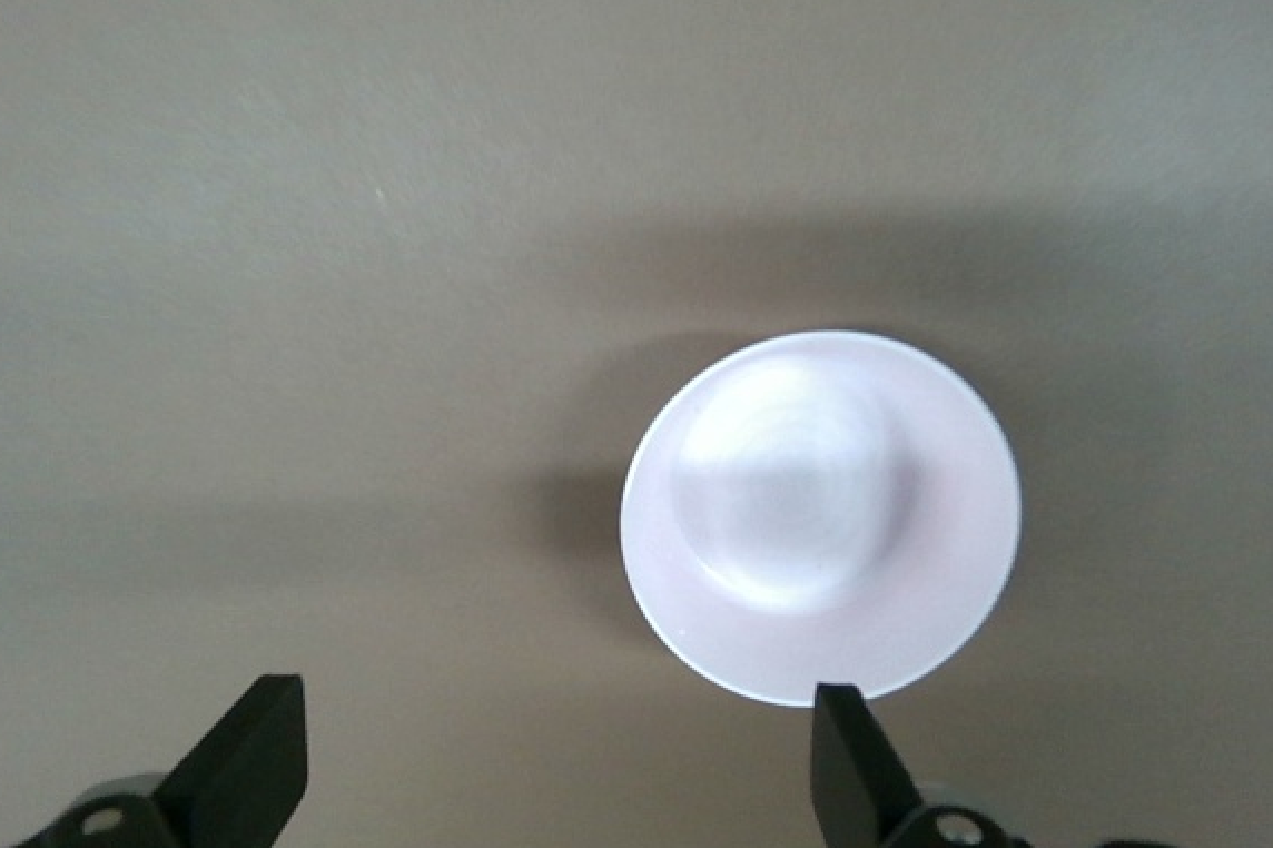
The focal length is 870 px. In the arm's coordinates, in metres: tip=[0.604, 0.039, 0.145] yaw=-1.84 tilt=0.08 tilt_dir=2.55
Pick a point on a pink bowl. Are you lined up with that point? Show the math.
Pink bowl: at (820, 513)
Where the gripper would land: (595, 516)
Error right in the image ≈ 0.078 m
Error up in the image ≈ 0.001 m
Image right, in the arm's axes = (cos(yaw), sin(yaw)) = (cos(-1.84), sin(-1.84)) = (-0.266, -0.964)
Image up, in the arm's axes = (-sin(yaw), cos(yaw)) = (0.964, -0.266)
Move = error right × image right + error up × image up = 0.078 × (-0.266, -0.964) + 0.001 × (0.964, -0.266) = (-0.020, -0.075) m
New position = tip + move = (0.604, 0.039) + (-0.020, -0.075) = (0.584, -0.036) m
Distance to move = √((-0.020)² + (-0.075)²) = 0.078 m
Lined up (within 0.02 m)? 0.078 ≥ 0.02, so no
